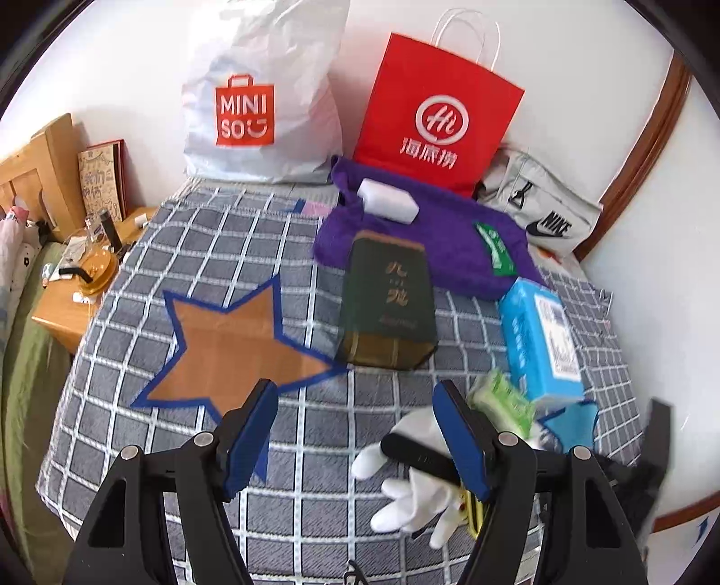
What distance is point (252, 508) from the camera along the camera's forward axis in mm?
163

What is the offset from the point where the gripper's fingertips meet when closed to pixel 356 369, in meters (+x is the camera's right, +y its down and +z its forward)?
(0.001, 0.018, 0.123)

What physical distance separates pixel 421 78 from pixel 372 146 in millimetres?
145

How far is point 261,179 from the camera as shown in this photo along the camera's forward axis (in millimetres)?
361

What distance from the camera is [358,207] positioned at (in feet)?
1.140

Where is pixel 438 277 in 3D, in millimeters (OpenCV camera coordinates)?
(99, -42, 321)

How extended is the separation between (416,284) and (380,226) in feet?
0.467

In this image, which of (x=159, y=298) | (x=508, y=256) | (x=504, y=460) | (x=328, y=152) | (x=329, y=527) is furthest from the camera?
(x=508, y=256)

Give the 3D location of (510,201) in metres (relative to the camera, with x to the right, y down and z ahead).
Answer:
(0.298, -0.215, 0.443)

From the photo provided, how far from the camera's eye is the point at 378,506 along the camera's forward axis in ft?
0.610

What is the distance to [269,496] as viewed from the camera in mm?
173

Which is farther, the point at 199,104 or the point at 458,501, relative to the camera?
the point at 199,104

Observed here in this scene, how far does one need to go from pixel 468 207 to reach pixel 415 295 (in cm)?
31.3

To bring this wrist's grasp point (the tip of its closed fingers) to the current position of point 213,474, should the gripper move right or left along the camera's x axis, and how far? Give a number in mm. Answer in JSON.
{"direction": "left", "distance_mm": 38}

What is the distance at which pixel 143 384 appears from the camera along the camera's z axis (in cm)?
18.5

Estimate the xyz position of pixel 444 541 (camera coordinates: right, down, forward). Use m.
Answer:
(0.075, 0.195, 0.167)

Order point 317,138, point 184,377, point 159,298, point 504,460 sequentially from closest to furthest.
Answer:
point 504,460, point 184,377, point 159,298, point 317,138

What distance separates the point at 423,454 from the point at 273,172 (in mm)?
388

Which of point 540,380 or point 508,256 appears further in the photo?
point 508,256

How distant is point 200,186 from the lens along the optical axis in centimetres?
34.6

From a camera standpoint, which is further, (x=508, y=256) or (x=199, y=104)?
(x=508, y=256)

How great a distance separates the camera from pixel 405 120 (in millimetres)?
345

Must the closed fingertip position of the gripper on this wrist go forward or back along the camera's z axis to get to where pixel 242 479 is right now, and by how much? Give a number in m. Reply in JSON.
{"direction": "back", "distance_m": 0.068}

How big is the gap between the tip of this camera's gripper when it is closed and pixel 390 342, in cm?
9.2

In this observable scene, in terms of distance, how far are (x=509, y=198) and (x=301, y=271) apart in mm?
422

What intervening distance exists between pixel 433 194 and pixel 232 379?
0.417 metres

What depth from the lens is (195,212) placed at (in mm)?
306
